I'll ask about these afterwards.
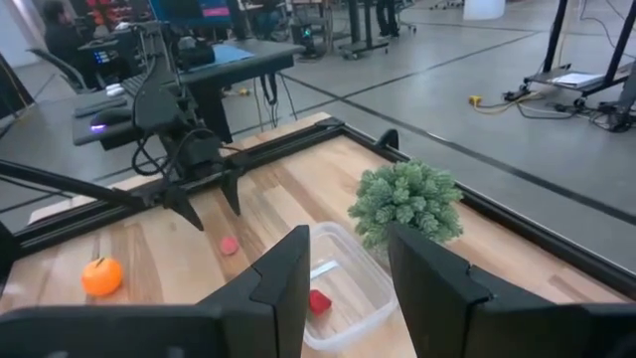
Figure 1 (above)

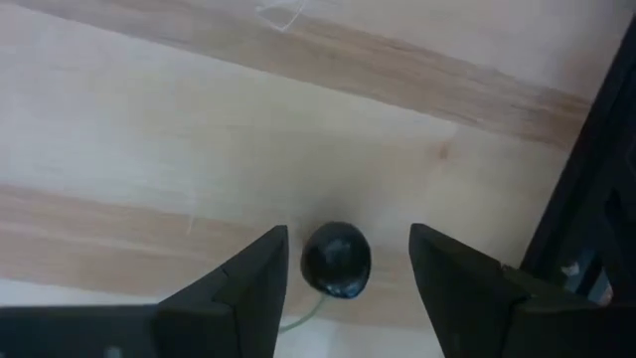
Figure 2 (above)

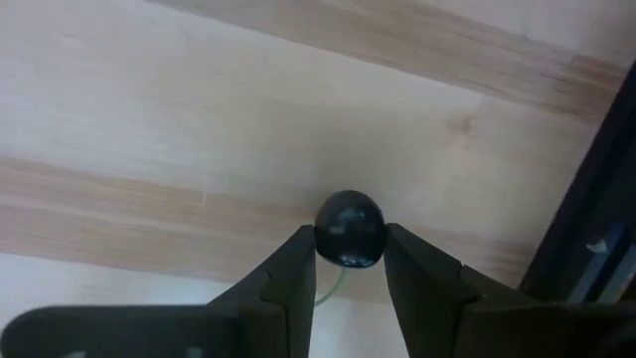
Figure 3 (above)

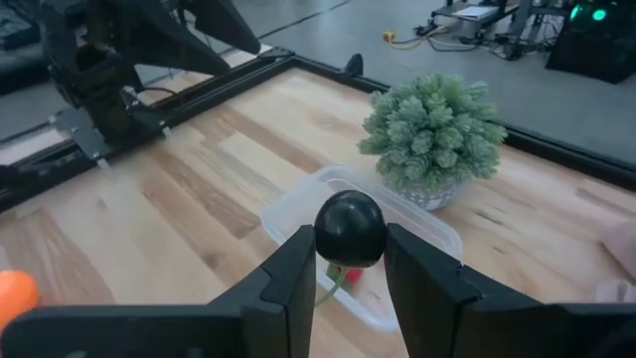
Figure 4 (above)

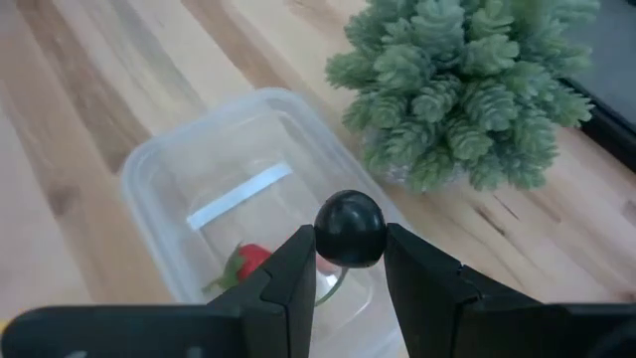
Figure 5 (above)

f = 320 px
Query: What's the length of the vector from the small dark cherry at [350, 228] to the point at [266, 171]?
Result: Estimated: 0.5 feet.
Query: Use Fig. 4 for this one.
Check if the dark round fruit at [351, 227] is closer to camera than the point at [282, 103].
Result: Yes.
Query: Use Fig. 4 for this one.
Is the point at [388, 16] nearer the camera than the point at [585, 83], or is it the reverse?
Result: The point at [585, 83], it seems.
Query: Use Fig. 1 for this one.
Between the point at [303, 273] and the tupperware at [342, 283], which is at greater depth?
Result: It would be the tupperware at [342, 283].
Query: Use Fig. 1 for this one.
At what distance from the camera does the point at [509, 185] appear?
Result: Its depth is about 6.5 feet.
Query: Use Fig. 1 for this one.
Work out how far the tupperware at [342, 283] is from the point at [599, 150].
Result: About 8.4 feet.
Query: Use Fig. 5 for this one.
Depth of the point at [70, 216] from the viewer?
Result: Depth: 0.7 feet.
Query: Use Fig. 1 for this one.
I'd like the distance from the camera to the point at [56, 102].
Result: 15.8 feet or so.
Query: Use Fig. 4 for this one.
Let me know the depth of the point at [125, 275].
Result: Close to 1.1 feet.
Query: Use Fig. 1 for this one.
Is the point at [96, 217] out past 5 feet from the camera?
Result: No.
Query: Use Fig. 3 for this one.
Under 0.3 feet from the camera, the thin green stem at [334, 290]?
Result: No.
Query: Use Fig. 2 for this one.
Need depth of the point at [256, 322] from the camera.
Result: 0.2 feet or so.
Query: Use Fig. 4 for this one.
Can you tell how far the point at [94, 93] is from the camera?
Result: Looks like 1.5 feet.
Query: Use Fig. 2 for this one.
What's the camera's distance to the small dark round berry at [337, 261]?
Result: Estimated at 0.3 feet.
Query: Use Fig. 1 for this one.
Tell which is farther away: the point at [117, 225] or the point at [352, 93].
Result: That's the point at [352, 93].
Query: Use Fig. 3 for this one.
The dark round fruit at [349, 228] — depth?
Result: About 0.3 feet from the camera.
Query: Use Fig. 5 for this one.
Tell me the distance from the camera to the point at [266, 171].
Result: About 0.8 feet.
